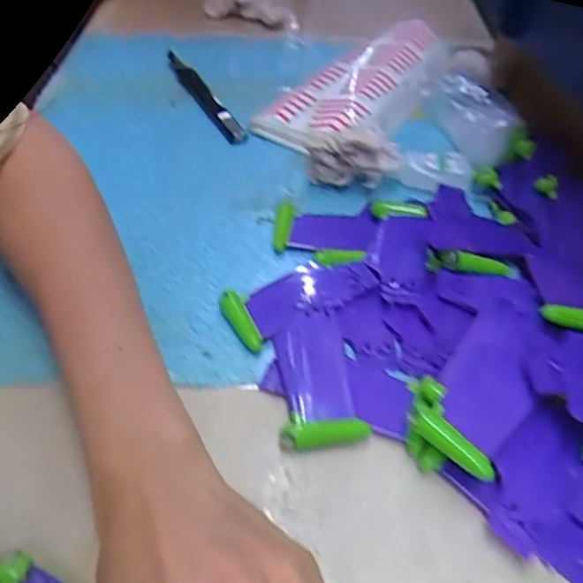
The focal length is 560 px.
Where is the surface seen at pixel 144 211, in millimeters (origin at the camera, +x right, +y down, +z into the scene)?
(-101, -55, 385)

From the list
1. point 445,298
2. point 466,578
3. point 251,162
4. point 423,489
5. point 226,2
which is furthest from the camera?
point 226,2

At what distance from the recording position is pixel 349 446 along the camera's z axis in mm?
274

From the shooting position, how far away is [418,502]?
0.261 m

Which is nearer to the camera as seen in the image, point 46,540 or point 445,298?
point 46,540

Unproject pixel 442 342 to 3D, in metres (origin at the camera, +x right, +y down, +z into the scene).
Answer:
(0.084, 0.028, 0.310)

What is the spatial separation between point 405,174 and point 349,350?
16.7cm

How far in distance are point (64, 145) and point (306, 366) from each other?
0.199 m

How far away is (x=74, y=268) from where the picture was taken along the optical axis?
0.288 m

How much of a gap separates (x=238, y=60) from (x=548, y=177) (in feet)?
1.000

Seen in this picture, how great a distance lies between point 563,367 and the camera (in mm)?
269

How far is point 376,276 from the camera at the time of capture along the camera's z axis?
0.333m

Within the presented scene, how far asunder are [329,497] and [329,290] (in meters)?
0.122

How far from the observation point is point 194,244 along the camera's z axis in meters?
0.368

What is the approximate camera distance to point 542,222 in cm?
36.9

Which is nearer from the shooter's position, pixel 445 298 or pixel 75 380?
pixel 75 380

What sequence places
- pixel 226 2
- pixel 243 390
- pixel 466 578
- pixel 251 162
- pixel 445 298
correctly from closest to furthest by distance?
1. pixel 466 578
2. pixel 243 390
3. pixel 445 298
4. pixel 251 162
5. pixel 226 2

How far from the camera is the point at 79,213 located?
307 millimetres

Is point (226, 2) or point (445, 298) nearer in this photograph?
point (445, 298)

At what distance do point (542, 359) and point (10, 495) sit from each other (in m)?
0.259

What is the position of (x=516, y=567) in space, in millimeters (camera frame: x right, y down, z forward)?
(98, 120, 243)

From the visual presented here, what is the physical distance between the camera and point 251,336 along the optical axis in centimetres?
31.1
